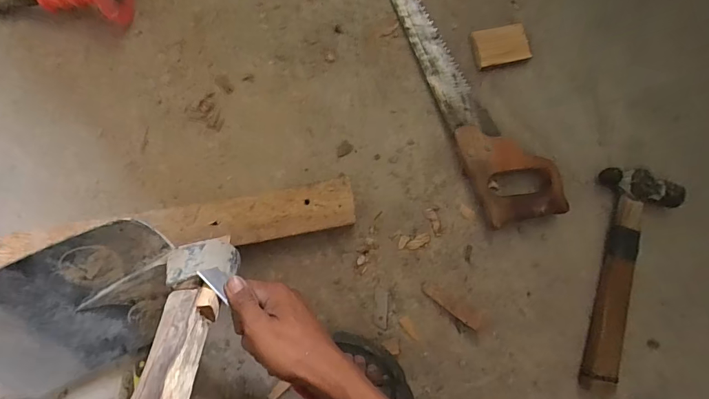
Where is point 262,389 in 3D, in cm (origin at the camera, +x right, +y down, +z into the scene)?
(-11.5, 23.8, 49.1)

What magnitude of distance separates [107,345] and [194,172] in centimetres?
22.2

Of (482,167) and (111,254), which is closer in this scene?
(111,254)

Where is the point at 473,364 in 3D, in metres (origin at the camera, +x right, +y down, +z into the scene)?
(0.158, 0.219, 0.524)

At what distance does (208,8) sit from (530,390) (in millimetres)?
670

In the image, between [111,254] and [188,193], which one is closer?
[111,254]

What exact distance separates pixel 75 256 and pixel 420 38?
476mm

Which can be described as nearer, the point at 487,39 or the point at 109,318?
the point at 109,318

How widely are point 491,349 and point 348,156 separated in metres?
0.322

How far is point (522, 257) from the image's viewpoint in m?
0.535

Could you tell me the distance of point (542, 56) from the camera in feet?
1.786

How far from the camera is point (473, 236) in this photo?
530 mm

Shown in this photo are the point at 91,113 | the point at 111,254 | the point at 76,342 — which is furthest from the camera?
the point at 91,113

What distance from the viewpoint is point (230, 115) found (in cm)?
51.4

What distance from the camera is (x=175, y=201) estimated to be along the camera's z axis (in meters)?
0.503

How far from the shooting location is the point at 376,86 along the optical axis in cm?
53.1

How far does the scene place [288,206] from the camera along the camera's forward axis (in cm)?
47.4

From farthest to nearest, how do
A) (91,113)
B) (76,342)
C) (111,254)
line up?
(91,113)
(76,342)
(111,254)

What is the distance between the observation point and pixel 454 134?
52.2 centimetres

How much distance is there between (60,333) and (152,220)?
14.4 cm

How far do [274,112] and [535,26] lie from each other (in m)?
0.380

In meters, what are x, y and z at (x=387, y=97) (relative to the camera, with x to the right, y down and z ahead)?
(0.045, -0.138, 0.530)

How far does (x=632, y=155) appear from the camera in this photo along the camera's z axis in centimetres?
55.5
